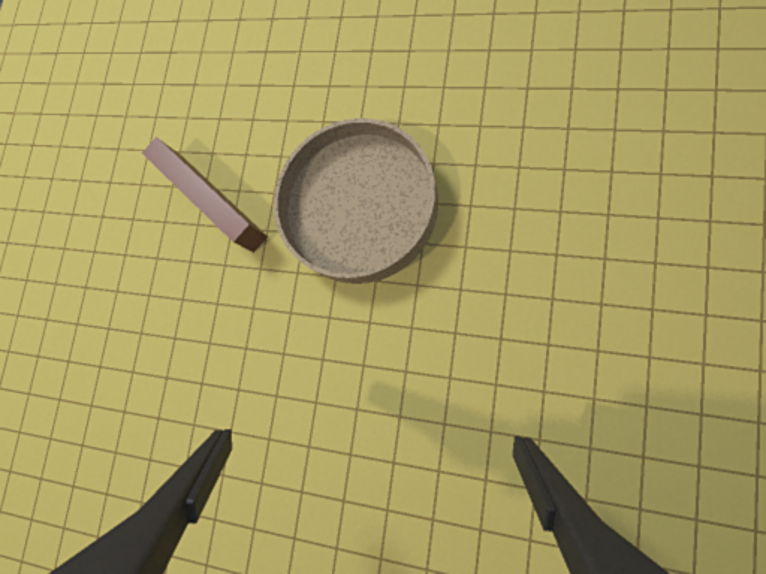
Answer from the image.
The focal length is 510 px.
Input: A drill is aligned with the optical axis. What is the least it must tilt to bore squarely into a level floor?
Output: 16°
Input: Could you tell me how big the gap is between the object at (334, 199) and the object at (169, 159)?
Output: 1 cm
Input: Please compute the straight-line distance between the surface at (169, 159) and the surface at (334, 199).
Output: 7 cm
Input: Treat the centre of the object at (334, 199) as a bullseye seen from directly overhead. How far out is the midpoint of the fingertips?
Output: 9 cm
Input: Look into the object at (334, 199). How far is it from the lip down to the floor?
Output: 1 cm
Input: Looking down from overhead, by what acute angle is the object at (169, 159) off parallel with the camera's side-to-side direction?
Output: 43°
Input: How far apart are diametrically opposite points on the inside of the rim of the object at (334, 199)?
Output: 6 cm
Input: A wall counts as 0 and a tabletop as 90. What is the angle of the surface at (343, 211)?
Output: 90°
